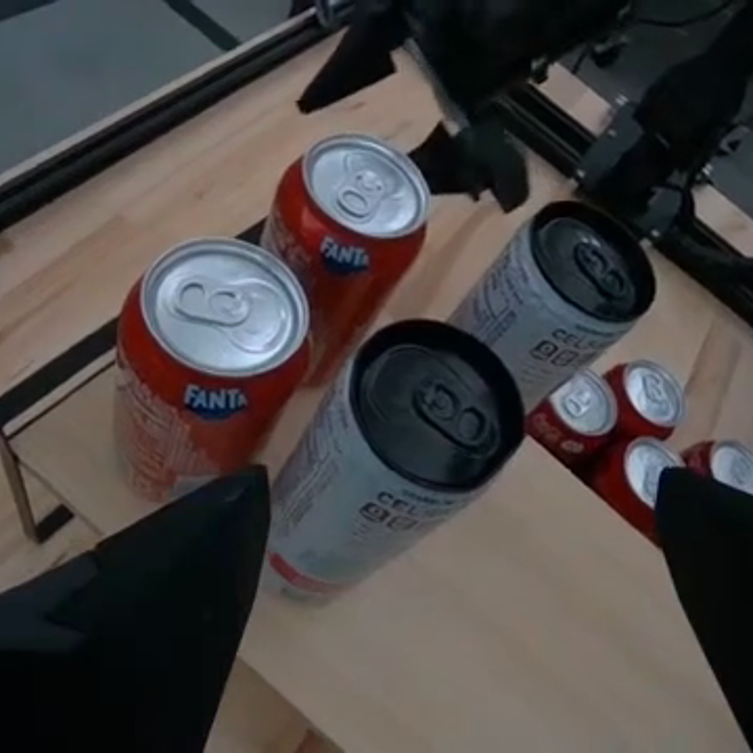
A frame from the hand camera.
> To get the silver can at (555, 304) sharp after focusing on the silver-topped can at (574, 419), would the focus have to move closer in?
yes
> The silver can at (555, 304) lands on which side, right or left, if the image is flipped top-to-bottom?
right
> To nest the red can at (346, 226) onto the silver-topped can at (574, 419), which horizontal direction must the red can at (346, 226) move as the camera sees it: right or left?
right
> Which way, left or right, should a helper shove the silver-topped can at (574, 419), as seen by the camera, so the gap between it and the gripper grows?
right
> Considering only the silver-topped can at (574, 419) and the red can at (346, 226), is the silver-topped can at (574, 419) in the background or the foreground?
the background
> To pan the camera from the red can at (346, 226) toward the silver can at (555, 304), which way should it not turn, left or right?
left
